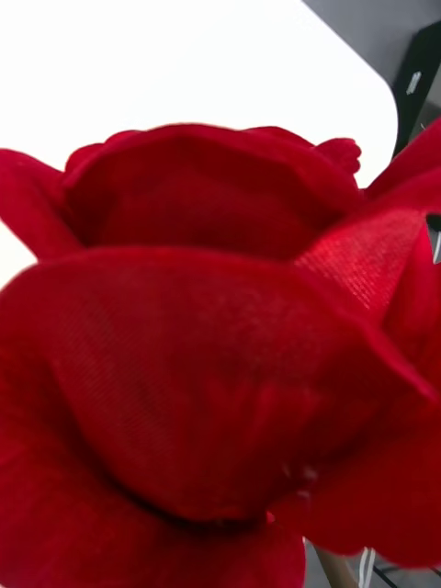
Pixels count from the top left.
the spot at (50, 61) z-depth	8.2 in.
the spot at (211, 96) camera range	10.4 in.
the spot at (84, 18) camera distance	8.4 in.
spatial distance the spot at (211, 96) to the spot at (108, 21)	3.1 in.
depth to the spot at (112, 63)	8.9 in.
line length the spot at (84, 18) to the spot at (88, 129)	2.5 in.
viewer distance to the spot at (108, 21)	8.7 in.
